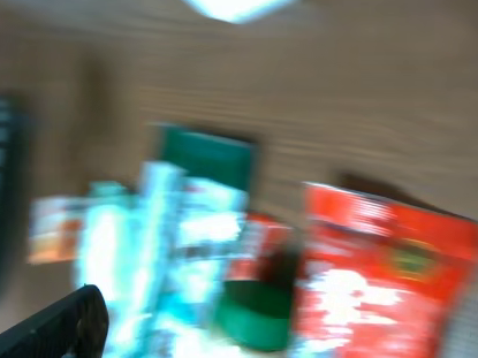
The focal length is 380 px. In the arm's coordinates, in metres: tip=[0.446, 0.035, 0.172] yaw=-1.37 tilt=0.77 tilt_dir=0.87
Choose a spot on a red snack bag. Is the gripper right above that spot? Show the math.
Red snack bag: pixel (393, 252)
Spot straight below the gripper: (417, 266)
Error right in the picture ≈ -0.015 m
Error up in the picture ≈ 0.008 m
Picture right, in the arm's axes = (cos(yaw), sin(yaw)) = (cos(-1.37), sin(-1.37)) = (0.199, -0.980)
Picture up, in the arm's axes = (-sin(yaw), cos(yaw)) = (0.980, 0.199)
Move = error right × picture right + error up × picture up = -0.015 × (0.199, -0.980) + 0.008 × (0.980, 0.199) = (0.005, 0.016) m
Target = tip + move = (0.446, 0.035) + (0.005, 0.016) = (0.451, 0.051) m
Distance to move = √(0.005² + 0.016²) = 0.017 m
Lined up (within 0.02 m)? 0.017 < 0.02, so yes
